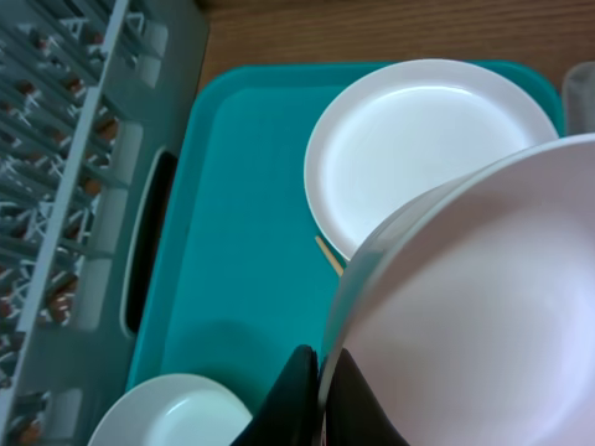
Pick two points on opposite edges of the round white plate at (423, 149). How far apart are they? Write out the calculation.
Physical span ≈ 17.8 cm
Opposite edges: (306, 196), (507, 80)
Span in pixels = √((507 − 306)² + (196 − 80)²) = 232 px
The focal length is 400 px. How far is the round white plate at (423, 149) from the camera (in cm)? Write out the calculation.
Depth = focal length × physical span ÷ span in pixels = 400 × 17.8 ÷ 232 = 30.7 cm
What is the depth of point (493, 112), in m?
0.309
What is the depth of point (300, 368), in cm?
8.0
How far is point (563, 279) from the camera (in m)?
0.129
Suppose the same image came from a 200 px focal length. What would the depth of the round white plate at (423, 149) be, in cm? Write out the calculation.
Depth = focal length × physical span ÷ span in pixels = 200 × 17.8 ÷ 232 = 15.3 cm
